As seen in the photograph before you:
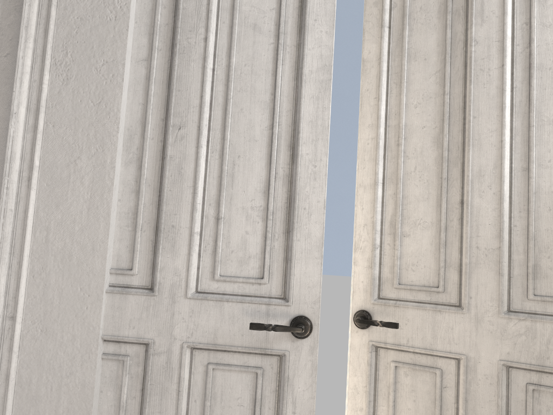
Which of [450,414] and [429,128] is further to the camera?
[429,128]

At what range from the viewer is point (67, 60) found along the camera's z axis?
1.86 metres

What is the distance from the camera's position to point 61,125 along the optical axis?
1.83 meters

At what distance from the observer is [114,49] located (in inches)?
72.4

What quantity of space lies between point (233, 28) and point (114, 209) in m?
0.82

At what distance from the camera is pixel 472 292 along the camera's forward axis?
1813mm

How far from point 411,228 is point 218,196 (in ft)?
2.65

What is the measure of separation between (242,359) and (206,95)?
0.98 metres

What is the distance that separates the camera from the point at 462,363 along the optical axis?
181 cm

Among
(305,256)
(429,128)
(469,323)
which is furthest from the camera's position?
(429,128)

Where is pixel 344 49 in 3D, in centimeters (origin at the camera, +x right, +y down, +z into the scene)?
(548, -1296, 3841)

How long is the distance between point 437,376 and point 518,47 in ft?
4.29

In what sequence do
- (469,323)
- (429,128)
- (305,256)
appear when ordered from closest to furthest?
(305,256) < (469,323) < (429,128)

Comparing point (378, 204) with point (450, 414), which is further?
point (378, 204)

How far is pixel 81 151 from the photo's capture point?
5.94ft

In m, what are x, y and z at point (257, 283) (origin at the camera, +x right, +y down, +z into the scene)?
(-0.07, 0.26, 1.72)

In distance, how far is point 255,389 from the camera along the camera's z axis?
169 cm

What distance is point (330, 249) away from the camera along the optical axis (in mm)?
42845

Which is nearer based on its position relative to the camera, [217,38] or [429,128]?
[217,38]

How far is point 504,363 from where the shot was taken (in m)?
1.73

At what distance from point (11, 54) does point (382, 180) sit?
1.58 metres

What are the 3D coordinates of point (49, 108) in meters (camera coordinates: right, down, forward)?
(-0.87, -0.40, 1.85)

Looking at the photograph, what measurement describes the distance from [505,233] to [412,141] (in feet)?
1.71
